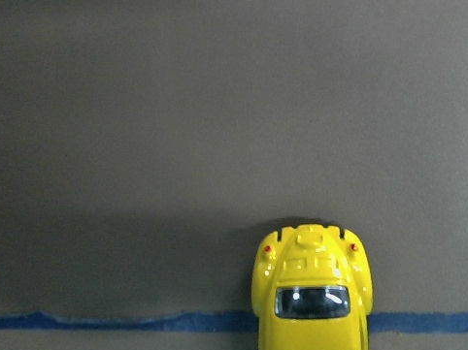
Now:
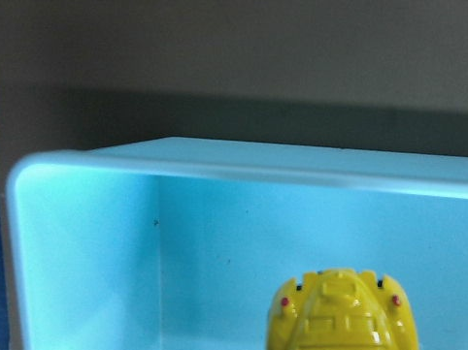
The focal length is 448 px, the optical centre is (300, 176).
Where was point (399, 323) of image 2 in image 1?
moved
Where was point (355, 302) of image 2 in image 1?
moved
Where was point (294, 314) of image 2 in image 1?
moved
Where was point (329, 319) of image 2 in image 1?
moved
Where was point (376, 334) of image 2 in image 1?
moved
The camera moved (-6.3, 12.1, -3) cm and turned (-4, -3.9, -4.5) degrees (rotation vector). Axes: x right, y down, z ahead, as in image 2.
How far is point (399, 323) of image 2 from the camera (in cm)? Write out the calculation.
Same point in image 1: it moved, so can't triangulate
Depth ≈ 13.7 cm
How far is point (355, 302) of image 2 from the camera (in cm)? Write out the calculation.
Same point in image 1: it moved, so can't triangulate
Depth ≈ 13.4 cm
